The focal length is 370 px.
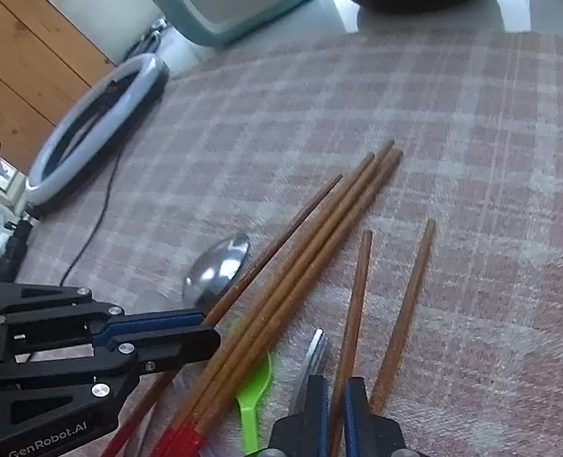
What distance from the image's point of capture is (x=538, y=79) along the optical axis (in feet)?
0.58

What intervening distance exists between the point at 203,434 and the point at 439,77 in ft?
0.81

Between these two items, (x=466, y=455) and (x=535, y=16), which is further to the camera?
(x=535, y=16)

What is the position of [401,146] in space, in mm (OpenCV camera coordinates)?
(65, -48, 195)

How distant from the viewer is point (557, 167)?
14.5 cm

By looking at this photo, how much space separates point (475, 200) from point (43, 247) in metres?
0.43

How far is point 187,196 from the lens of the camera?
10.37 inches

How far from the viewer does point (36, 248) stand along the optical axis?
0.39 meters

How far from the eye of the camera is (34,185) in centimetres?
42.2

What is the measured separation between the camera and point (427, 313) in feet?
0.47

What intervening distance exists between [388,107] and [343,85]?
0.05m

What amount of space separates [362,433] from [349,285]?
91 mm

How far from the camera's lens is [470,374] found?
121 millimetres

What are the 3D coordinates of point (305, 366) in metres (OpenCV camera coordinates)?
(0.010, 0.059, 0.150)

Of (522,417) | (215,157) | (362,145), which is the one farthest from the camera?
(215,157)

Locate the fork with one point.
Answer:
[312, 366]

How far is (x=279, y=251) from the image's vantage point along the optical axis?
196 millimetres

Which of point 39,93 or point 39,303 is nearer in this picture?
point 39,303
